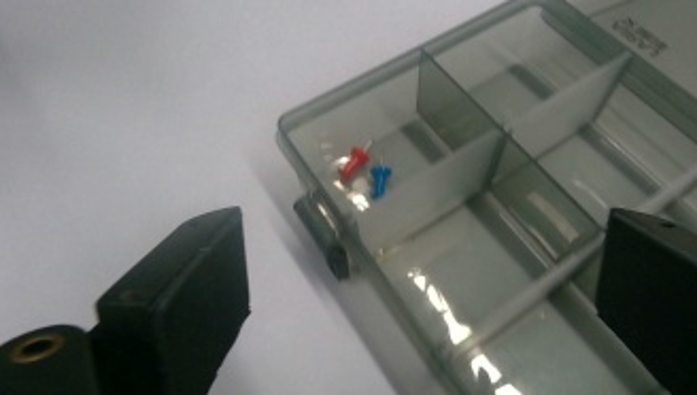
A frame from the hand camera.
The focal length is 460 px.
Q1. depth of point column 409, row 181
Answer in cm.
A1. It's about 14.6 cm away.

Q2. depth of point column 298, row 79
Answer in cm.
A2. It's about 23.1 cm away.

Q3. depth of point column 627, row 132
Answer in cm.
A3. It's about 20.0 cm away.

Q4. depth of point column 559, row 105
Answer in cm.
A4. It's about 16.6 cm away.

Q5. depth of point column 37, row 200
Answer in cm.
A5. It's about 20.8 cm away.

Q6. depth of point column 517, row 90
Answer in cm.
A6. It's about 21.7 cm away.

